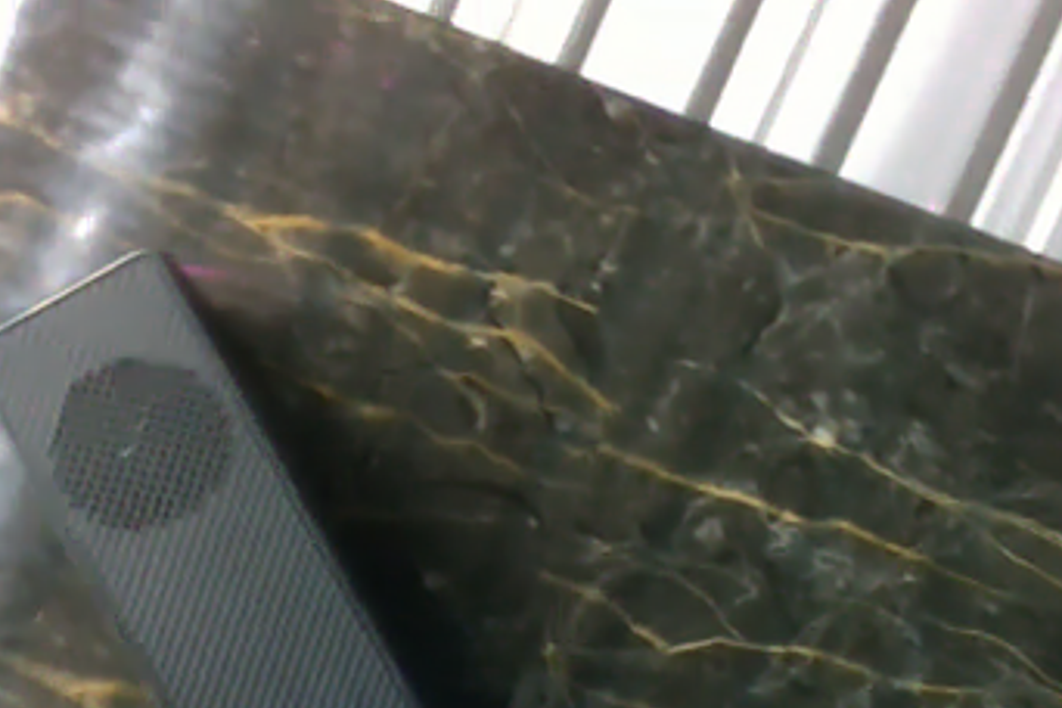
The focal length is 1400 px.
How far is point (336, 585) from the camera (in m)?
0.350
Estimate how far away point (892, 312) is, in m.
0.401
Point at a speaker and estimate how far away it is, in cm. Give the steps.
Pixel: (166, 492)
Endpoints: (154, 685), (343, 577)
Size in the image = √((343 - 154)² + (685 - 577)²) = 218 px
Real size ≈ 5.3 cm
Depth = focal length · real size / size in the image = 1400 · 5.3 / 218 = 34.0 cm
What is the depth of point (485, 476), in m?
0.404
